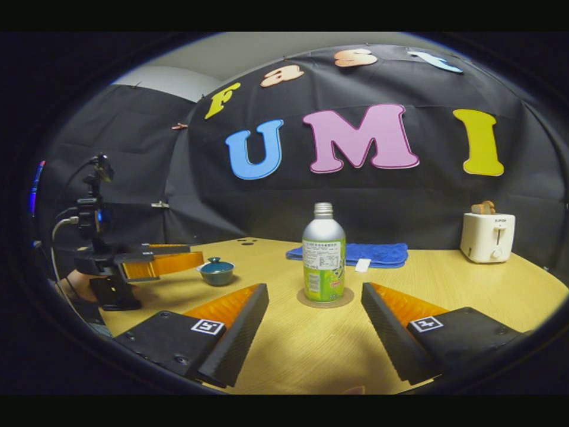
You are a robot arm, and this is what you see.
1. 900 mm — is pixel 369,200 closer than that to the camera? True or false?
true
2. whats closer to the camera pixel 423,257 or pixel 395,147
Pixel 423,257 is in front.
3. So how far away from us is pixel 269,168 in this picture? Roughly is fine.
Its depth is about 725 mm.
